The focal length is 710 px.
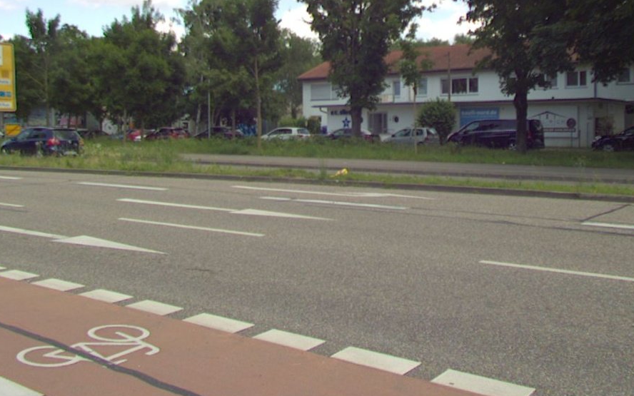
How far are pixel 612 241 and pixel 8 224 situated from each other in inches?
333

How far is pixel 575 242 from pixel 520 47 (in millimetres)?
23642

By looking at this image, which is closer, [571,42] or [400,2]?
[571,42]

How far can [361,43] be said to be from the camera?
123 ft

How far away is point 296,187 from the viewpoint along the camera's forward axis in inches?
625

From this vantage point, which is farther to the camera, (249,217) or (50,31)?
(50,31)

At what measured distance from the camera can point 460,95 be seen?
197 feet

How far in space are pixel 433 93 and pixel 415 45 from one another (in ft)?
110

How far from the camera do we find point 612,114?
4751cm

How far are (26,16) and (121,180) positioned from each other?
3286 cm

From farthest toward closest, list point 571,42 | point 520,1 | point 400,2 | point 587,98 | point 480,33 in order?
point 587,98 > point 400,2 > point 480,33 > point 520,1 > point 571,42

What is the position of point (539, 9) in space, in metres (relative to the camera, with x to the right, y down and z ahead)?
(9.27, -7.62, 29.05)

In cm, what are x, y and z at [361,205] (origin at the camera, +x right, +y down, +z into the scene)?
(76, 11, 1226)

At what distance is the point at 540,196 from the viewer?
43.4 ft

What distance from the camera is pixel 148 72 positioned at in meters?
40.3

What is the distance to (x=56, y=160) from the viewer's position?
897 inches

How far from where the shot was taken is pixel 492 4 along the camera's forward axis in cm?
2982

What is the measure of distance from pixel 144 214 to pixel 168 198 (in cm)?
257

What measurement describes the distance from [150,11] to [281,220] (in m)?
46.7

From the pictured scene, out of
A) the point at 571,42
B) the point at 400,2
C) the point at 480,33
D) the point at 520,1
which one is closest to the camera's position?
the point at 571,42

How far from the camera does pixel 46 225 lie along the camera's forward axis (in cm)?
1065

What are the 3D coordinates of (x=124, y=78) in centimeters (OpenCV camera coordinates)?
(-1082, -654, 3958)

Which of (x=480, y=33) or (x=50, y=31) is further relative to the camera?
(x=50, y=31)
